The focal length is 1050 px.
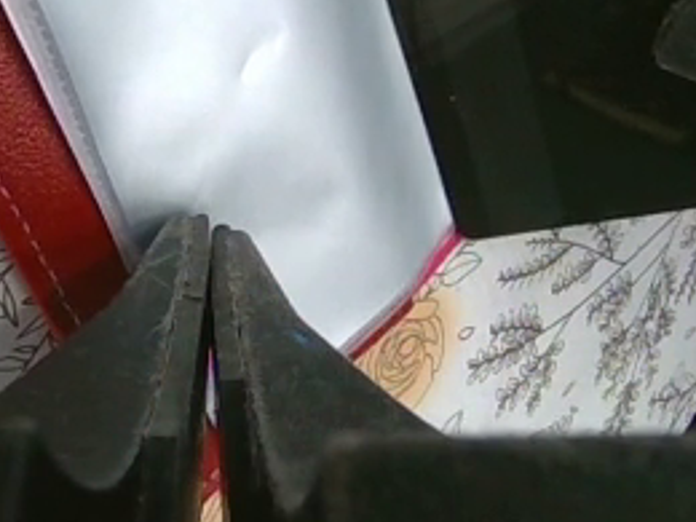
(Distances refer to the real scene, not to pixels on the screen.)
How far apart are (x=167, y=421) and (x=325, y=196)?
9.1 centimetres

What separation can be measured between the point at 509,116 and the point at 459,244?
0.123ft

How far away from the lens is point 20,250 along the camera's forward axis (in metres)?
0.132

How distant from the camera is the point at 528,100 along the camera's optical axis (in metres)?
0.176

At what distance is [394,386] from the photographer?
20.8 centimetres

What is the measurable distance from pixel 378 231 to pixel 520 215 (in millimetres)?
28

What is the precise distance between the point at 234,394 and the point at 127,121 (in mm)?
59

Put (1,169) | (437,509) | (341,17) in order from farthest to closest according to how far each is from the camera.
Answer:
(341,17) > (1,169) > (437,509)

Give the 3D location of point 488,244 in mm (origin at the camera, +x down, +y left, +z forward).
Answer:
(-4, -28, 217)

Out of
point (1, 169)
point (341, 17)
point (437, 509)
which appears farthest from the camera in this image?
point (341, 17)

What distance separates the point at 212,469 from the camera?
0.087 m

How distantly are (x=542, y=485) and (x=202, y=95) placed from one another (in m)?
0.115

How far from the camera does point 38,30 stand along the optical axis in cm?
12.1

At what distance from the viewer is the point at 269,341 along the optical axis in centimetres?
10.0

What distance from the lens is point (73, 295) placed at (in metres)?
0.140

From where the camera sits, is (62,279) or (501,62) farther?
(501,62)

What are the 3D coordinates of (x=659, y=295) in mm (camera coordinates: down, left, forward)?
(8, -79, 281)

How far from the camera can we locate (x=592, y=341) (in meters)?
0.262

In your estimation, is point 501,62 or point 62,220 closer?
point 62,220

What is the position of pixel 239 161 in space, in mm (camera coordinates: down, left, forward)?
(-14, 16, 153)

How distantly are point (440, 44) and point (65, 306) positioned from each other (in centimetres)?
7.3

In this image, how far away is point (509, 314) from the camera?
0.231 meters

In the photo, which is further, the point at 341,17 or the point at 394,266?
the point at 394,266
